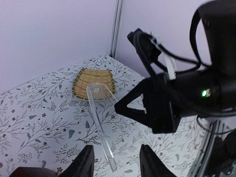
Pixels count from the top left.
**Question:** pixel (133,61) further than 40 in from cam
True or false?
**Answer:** False.

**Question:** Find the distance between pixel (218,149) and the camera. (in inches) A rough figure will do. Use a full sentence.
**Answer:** In this image, the depth of pixel (218,149) is roughly 13 in.

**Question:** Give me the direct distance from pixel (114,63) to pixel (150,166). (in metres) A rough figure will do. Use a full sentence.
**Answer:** In the real scene, pixel (114,63) and pixel (150,166) are separated by 0.67 m, point to point.

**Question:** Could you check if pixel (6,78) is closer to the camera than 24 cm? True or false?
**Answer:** False.

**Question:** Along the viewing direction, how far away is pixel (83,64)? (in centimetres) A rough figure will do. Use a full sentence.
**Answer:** Along the camera's viewing axis, pixel (83,64) is 66 cm out.

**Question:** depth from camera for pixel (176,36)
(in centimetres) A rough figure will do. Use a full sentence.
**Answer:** The distance between the lens and pixel (176,36) is 49 cm.

